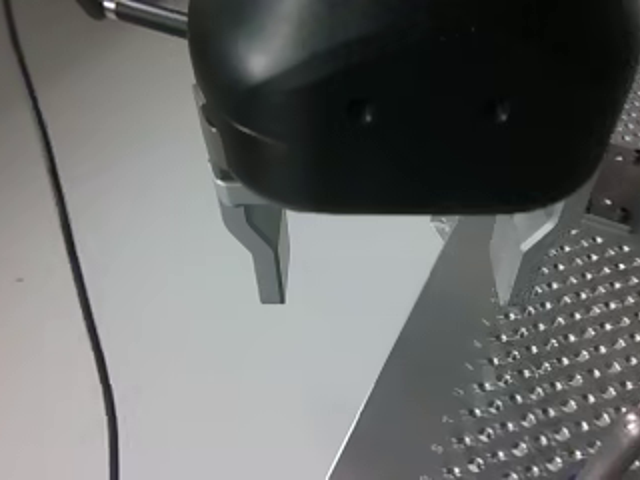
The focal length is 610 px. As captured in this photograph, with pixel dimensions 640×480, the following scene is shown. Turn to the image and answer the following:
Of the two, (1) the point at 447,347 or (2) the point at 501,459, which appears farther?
(1) the point at 447,347

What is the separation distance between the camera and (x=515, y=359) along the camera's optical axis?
1.285 ft

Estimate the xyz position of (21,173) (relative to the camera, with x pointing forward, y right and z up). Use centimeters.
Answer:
(150.9, -71.7, 16.0)

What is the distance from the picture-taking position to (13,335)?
3.865 feet

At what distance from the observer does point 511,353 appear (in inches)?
15.43

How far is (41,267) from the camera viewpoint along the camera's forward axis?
1297 mm

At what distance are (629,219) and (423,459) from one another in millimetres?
261

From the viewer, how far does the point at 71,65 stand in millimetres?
1851

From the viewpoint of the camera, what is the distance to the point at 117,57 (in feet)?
6.19

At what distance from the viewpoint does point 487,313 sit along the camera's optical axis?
412 millimetres

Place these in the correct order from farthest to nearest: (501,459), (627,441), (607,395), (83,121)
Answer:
(83,121) → (607,395) → (501,459) → (627,441)

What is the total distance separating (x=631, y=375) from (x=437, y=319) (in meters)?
0.13

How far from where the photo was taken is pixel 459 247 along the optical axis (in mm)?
455

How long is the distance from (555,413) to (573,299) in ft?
0.30

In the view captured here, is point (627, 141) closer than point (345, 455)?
No

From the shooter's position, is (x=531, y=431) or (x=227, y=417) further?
(x=227, y=417)

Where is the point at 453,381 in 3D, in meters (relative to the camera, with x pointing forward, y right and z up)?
(0.377, 0.084, -0.089)

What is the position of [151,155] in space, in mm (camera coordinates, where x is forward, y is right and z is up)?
(1559, -423, 213)

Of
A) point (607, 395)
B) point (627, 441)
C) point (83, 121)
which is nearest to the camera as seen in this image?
point (627, 441)

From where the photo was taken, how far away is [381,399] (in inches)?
14.53

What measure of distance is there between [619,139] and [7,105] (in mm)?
1635

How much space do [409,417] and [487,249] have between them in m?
0.15

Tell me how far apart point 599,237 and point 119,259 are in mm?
1067
